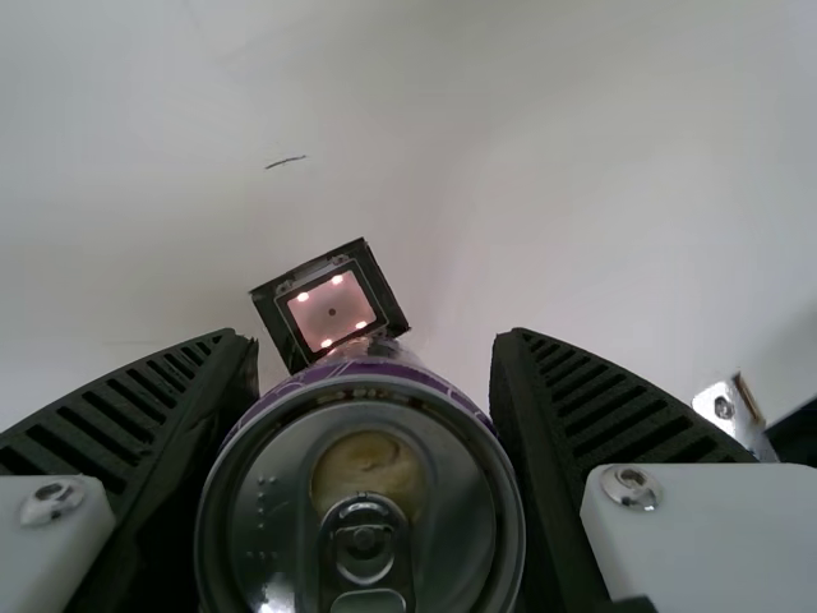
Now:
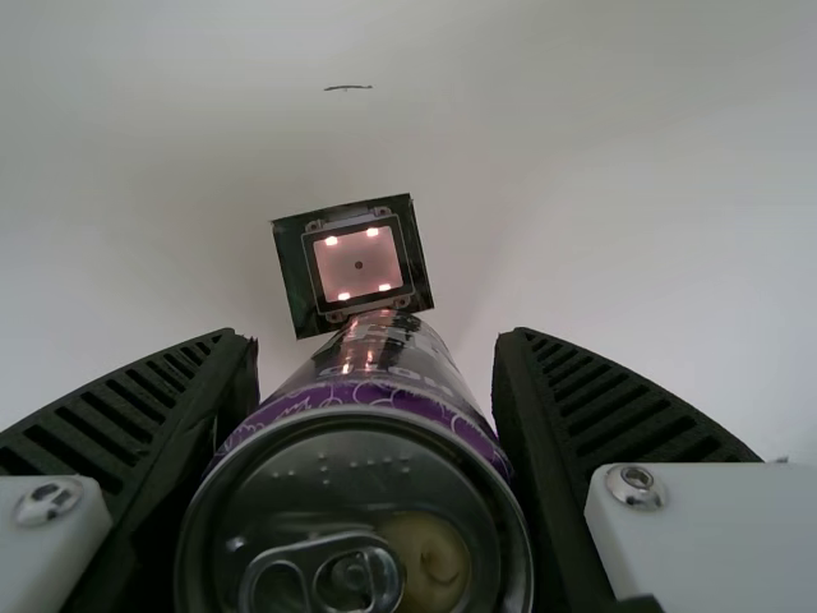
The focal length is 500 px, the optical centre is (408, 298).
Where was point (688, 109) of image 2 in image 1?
[573, 111]
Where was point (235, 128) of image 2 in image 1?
[193, 220]
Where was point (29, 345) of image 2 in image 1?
hidden
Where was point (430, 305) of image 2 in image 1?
[406, 329]
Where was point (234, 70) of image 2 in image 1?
[180, 171]
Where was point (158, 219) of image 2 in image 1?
[141, 317]
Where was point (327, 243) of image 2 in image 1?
[299, 299]
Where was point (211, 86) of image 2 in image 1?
[162, 189]
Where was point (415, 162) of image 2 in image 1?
[359, 211]
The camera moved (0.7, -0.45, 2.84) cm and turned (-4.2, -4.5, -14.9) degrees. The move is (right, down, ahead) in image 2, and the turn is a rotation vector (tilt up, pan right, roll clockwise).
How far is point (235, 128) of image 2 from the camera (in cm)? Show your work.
In image 1: (193, 220)
Lens distortion: small
Corrected for the turn = (193, 220) rotated by (4.2, 4.5, 14.9) degrees = (266, 138)
Disparity in x = 266 - 235 = 31 px
Pixels from centre = 266 - 408 = -142 px
Depth = (focal length × move right - pixels from centre × move ahead) / disparity = (500 × 0.7 - (-142) × 2.84) / 31 = (350 - (-403.28)) / 31 = 753.28 / 31 = 24.3 cm
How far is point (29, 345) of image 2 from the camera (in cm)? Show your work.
In image 1: hidden, so can't triangulate
Depth by eye ≈ 24.5 cm
